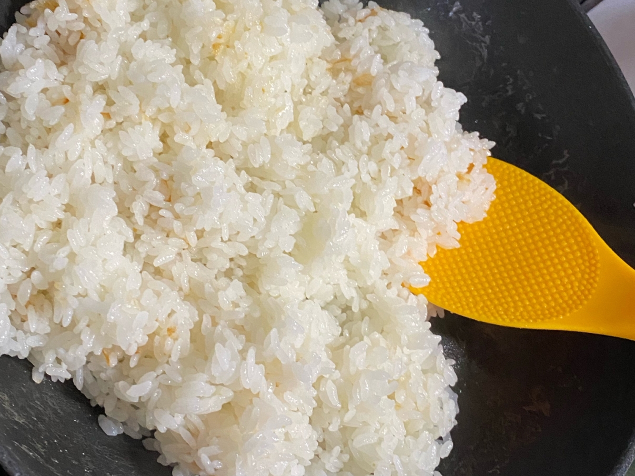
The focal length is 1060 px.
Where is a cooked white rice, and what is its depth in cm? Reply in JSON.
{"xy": [221, 212], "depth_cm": 34.2}
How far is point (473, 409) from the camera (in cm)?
38.1
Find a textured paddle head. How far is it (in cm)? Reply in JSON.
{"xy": [517, 257], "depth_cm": 38.9}
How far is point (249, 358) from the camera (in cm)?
33.0
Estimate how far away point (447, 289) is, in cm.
38.4
